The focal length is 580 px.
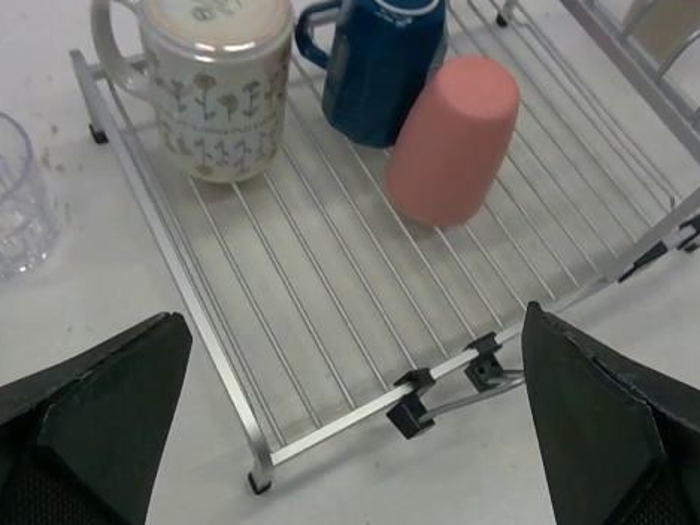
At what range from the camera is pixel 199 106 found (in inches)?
13.40

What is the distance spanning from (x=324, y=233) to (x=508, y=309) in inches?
6.07

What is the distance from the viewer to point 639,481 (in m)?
0.082

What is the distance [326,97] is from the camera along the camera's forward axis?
43.8cm

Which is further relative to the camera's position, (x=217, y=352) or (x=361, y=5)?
(x=361, y=5)

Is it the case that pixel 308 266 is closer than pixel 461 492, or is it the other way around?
pixel 461 492

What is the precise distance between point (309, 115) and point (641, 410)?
0.454 m

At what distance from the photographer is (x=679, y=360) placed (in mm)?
451

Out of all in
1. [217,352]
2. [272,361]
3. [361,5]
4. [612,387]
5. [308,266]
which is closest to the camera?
[612,387]

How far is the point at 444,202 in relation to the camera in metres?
0.397

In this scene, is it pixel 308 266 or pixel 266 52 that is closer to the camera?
pixel 266 52

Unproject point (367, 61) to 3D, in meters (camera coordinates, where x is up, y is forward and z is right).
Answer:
(0.131, 0.378, 0.012)

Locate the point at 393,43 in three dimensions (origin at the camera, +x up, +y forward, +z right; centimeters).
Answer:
(13.7, 36.2, 2.7)

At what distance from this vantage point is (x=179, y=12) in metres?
0.317

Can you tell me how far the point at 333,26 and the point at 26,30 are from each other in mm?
268

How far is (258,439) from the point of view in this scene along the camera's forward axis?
0.289 meters

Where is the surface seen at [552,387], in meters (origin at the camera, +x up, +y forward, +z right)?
(-0.026, 0.121, 0.043)

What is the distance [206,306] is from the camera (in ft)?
1.356

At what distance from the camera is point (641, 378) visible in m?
0.095

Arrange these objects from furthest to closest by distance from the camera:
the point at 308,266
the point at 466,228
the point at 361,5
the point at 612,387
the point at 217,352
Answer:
the point at 466,228, the point at 308,266, the point at 361,5, the point at 217,352, the point at 612,387

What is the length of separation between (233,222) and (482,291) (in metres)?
0.199

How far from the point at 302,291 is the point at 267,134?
116mm

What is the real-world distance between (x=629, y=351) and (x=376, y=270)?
8.28 inches
